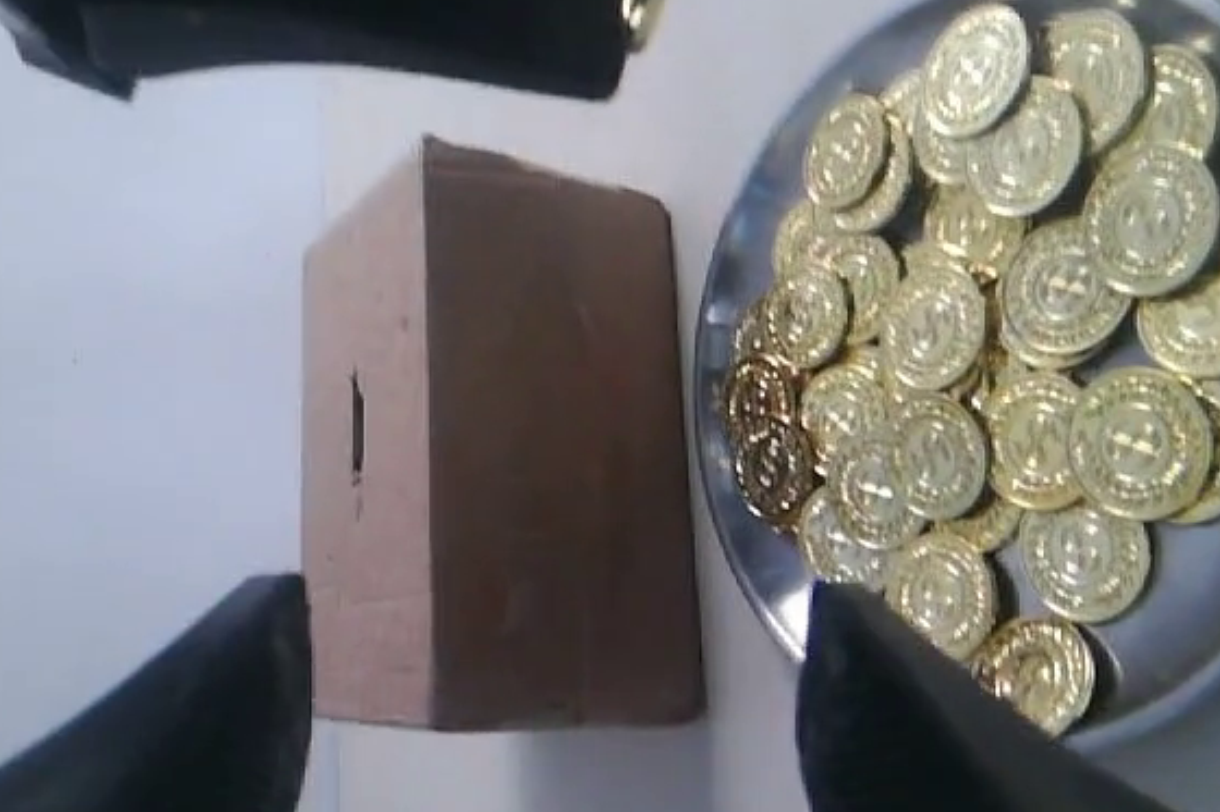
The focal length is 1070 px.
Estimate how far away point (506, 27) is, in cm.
14.4
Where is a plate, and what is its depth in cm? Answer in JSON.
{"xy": [1192, 630], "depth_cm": 23.7}
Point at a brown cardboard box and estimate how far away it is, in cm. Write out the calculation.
Location: (499, 564)
Opposite edges: (471, 150), (511, 728)
Size in pixels = √((511 − 471)² + (728 − 150)²) = 579 px
Actual size ≈ 19.6 cm
Distance from the camera = focal length × actual size ÷ size in pixels = 1070 × 19.6 ÷ 579 = 36.2 cm
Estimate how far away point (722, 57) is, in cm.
40.2
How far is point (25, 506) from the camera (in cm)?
64.6
